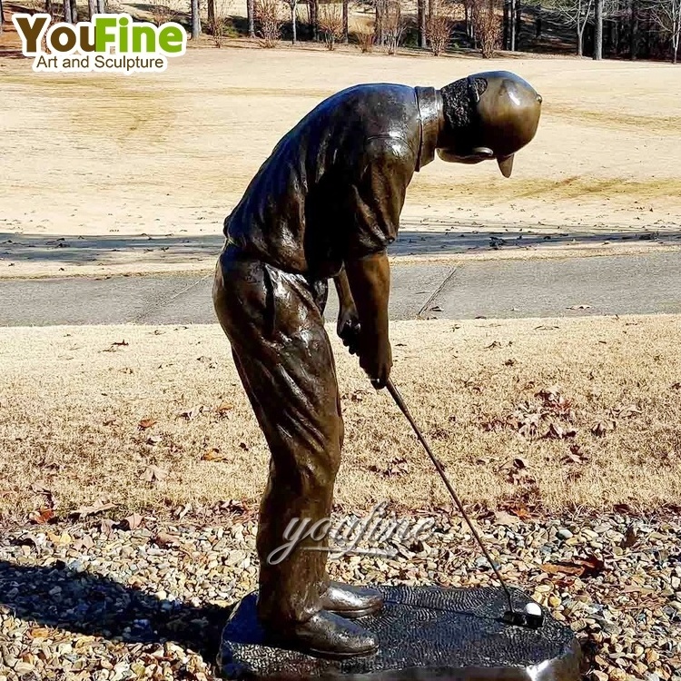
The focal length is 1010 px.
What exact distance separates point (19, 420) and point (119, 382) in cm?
100

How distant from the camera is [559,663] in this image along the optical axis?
152 inches

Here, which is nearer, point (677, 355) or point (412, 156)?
point (412, 156)

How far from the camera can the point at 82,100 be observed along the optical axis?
119ft

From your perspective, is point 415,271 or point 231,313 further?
point 415,271

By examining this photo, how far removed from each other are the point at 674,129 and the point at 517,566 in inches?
1103

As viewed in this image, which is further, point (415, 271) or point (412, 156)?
point (415, 271)

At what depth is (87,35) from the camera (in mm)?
45281

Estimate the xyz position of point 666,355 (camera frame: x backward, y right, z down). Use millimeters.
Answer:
(-8055, 2613, 120)

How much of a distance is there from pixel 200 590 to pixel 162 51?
4577 cm

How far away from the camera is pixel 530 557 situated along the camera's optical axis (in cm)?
506

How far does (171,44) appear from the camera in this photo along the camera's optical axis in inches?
1902

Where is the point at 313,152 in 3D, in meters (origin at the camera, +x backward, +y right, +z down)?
(-3.37, -0.09, -0.63)

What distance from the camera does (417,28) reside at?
204 feet

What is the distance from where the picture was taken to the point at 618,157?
26828 millimetres

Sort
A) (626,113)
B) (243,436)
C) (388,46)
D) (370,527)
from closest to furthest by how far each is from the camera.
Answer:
(370,527)
(243,436)
(626,113)
(388,46)

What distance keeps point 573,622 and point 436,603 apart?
631 millimetres

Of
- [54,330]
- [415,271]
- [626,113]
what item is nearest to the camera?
[54,330]

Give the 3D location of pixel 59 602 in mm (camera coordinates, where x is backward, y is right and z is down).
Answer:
(-4613, -1289, 1201)

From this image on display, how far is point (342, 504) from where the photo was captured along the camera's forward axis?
583 cm

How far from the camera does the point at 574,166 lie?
25.9 metres

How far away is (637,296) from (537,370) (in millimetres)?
3219

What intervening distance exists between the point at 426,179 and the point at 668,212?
7026 millimetres
